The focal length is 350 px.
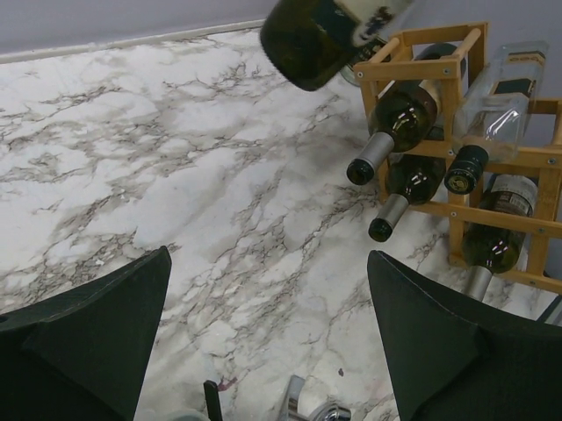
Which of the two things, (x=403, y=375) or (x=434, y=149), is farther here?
(x=434, y=149)

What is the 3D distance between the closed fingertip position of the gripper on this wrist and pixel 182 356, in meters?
0.291

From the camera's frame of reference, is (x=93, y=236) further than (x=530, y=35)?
No

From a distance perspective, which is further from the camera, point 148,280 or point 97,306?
point 148,280

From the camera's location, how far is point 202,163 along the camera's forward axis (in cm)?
48.7

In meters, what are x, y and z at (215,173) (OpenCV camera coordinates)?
(-0.097, -0.059, 0.489)

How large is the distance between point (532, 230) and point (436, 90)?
216mm

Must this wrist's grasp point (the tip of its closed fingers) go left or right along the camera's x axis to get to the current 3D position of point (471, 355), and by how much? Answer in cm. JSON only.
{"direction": "right", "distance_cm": 4.5}

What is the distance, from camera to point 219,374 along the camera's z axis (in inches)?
15.22

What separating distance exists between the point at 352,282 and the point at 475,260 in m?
0.176

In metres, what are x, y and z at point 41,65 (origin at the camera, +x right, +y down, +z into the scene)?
(-0.332, -0.205, 0.466)

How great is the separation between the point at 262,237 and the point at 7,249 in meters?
0.288

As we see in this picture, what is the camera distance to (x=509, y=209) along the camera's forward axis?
1.586 ft

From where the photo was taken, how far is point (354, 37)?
25.1 cm

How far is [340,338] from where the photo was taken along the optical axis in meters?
0.452

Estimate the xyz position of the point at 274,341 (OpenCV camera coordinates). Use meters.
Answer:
(-0.012, 0.156, 0.422)

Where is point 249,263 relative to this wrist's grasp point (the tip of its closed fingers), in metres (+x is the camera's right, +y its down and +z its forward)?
(-0.038, 0.045, 0.302)

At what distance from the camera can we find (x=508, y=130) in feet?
1.079

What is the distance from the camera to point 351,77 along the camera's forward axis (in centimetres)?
65.2

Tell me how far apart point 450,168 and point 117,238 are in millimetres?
376

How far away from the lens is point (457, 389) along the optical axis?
7.6 cm

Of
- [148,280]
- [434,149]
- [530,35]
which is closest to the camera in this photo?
[148,280]

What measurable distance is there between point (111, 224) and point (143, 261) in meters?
0.329

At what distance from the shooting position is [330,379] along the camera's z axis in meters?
0.426

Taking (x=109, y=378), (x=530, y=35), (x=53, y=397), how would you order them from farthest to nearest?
1. (x=530, y=35)
2. (x=109, y=378)
3. (x=53, y=397)

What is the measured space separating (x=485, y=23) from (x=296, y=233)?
1.194 ft

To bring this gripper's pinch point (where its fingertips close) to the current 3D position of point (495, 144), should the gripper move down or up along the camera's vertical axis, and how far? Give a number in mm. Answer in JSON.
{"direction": "up", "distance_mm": 88}
